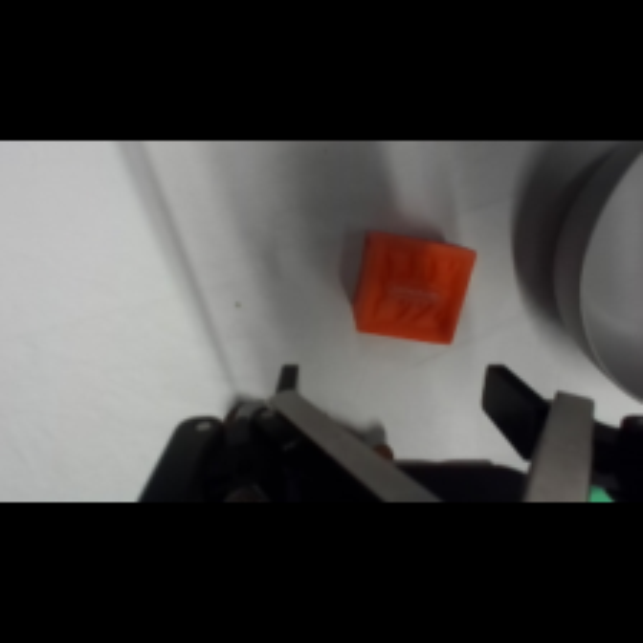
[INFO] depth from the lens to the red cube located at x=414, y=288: 19 cm
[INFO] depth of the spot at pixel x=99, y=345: 26 cm
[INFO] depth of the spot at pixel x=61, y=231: 24 cm
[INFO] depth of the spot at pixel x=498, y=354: 25 cm
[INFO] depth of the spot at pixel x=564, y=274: 20 cm
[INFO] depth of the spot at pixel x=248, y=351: 26 cm
